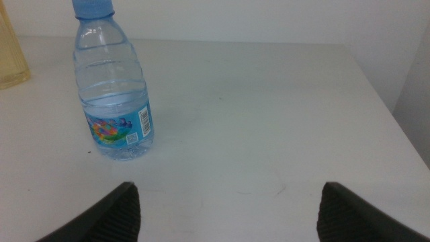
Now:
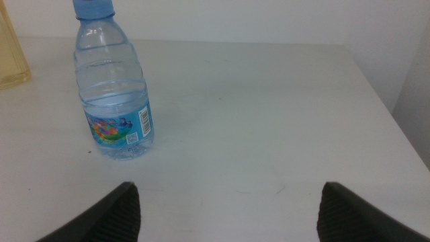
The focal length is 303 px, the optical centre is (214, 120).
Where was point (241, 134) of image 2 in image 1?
[241, 134]
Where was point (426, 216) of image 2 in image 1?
[427, 217]
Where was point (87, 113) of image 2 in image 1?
[86, 114]
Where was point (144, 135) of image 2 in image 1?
[144, 135]
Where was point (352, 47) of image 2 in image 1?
[352, 47]
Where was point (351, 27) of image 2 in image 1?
[352, 27]
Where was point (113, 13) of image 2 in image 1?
[112, 13]
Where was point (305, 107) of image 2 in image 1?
[305, 107]
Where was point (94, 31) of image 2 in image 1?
[93, 30]
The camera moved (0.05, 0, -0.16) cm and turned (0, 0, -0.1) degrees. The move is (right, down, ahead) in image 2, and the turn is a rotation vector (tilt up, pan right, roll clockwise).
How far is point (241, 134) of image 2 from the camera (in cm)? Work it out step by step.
Match in image 1: (241, 134)
Lens distortion: small
Corrected for the turn = (241, 134) rotated by (0, 0, 0.1) degrees = (241, 134)
Shift in x = 241 − 241 = 0 px, too small to triangulate
Estimated depth ≈ 37.7 cm
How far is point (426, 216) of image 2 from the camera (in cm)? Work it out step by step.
Match in image 1: (427, 217)
Lens distortion: small
Corrected for the turn = (427, 217) rotated by (0, 0, 0.1) degrees = (427, 217)
Shift in x = 427 − 426 = 1 px, too small to triangulate
Estimated depth ≈ 27.7 cm
